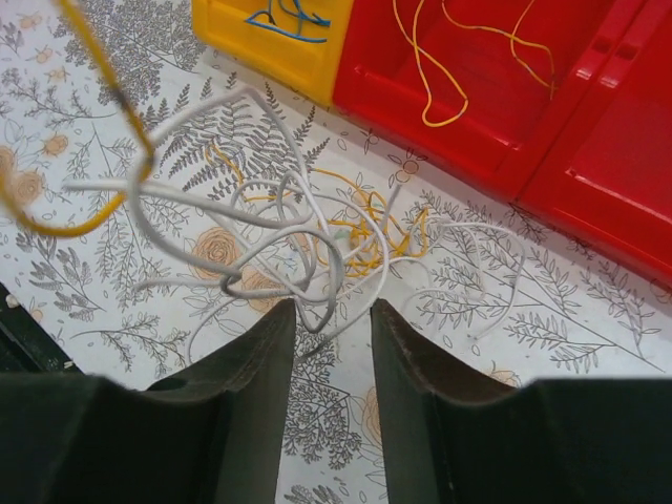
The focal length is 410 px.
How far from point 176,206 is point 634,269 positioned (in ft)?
0.924

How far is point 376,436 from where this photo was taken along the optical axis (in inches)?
8.76

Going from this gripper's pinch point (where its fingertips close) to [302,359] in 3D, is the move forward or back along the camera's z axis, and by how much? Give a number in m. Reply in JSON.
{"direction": "forward", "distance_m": 0.091}

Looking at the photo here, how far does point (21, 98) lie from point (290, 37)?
0.834 feet

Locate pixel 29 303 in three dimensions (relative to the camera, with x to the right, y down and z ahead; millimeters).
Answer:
(-214, 33, 285)

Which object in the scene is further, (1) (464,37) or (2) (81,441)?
(1) (464,37)

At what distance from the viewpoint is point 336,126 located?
0.277 metres

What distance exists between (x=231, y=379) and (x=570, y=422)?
0.198 feet

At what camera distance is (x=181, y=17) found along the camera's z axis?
330 millimetres

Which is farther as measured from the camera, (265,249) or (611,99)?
(265,249)

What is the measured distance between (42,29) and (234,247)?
0.934 feet

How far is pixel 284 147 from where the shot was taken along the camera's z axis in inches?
11.04

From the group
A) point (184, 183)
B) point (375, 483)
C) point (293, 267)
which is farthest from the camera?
point (184, 183)

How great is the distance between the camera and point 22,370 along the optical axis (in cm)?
28.1

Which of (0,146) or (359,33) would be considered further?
(0,146)

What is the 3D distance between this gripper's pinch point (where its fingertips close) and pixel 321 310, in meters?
0.098

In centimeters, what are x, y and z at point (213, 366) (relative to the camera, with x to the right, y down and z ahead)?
(-2.5, 2.3, 8.5)

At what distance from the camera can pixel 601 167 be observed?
0.772 feet

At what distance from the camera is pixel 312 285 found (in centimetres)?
25.1

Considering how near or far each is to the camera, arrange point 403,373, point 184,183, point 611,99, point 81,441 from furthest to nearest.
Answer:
point 184,183
point 611,99
point 403,373
point 81,441

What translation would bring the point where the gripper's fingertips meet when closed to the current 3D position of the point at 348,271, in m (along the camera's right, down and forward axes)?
(0.008, -0.010, 0.100)

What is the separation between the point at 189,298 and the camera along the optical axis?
264 mm

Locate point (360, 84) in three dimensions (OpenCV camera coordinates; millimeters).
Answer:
(14, -97, 231)

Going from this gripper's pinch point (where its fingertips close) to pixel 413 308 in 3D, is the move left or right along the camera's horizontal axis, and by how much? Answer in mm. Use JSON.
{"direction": "right", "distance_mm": 45}

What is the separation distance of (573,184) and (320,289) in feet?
0.473

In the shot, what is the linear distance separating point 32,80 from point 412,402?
0.418 m

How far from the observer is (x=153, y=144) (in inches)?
11.76
